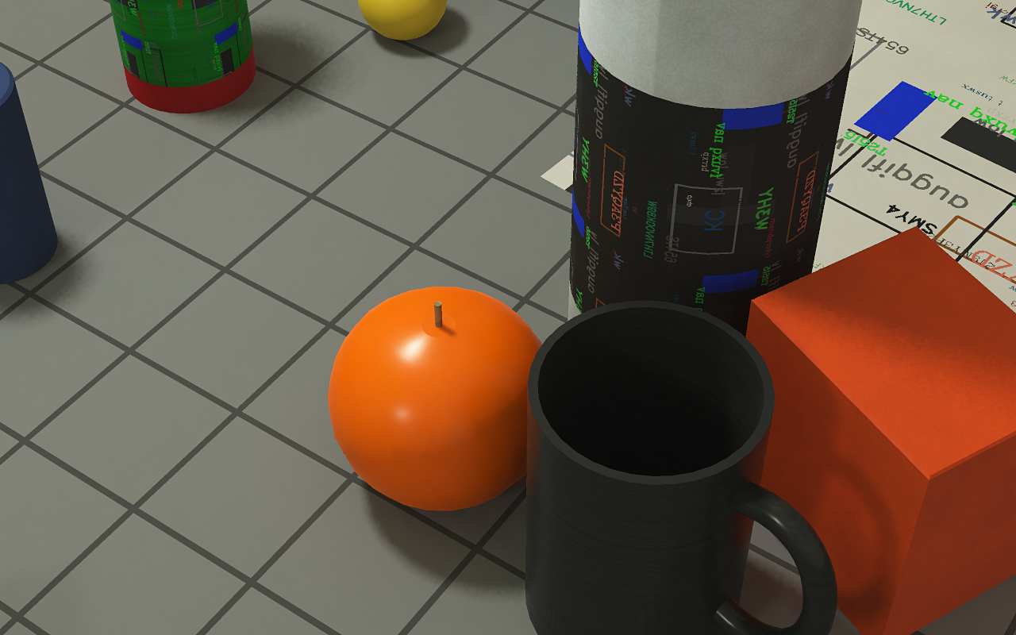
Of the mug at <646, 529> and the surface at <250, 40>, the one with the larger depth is the surface at <250, 40>.
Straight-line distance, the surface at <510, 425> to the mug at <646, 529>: 0.083 m.
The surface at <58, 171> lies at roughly 0.701 m from the camera.
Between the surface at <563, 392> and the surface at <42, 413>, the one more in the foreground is the surface at <563, 392>.
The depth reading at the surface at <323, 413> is 0.604 m.
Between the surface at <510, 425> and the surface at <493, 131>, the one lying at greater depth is the surface at <493, 131>.
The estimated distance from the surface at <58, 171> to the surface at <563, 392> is 0.302 m.
